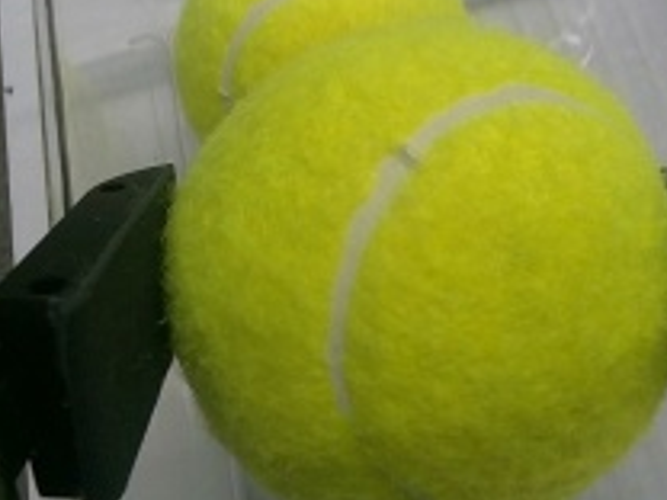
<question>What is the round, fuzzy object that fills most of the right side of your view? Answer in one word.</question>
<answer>Ball</answer>
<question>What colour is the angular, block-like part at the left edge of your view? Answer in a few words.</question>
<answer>Black, or very dark.</answer>
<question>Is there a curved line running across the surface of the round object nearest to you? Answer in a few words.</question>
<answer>Yes, there is.</answer>
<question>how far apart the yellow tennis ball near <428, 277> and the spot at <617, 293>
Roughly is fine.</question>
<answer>0.02 meters</answer>
